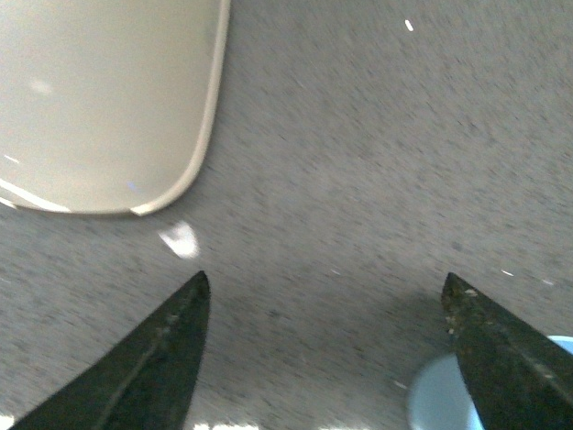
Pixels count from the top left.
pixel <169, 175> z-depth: 8in
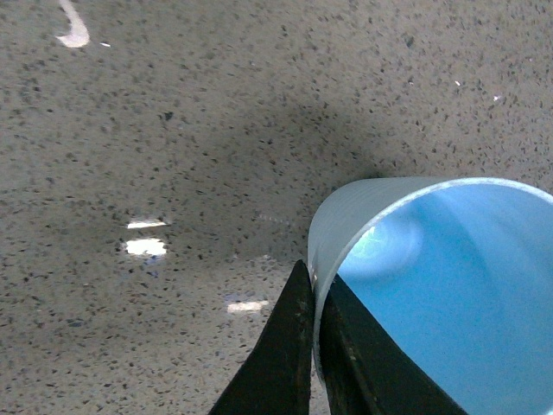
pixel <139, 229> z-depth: 6in
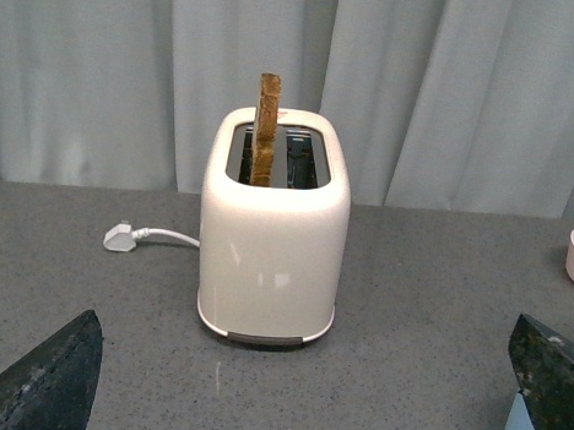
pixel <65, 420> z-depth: 3in
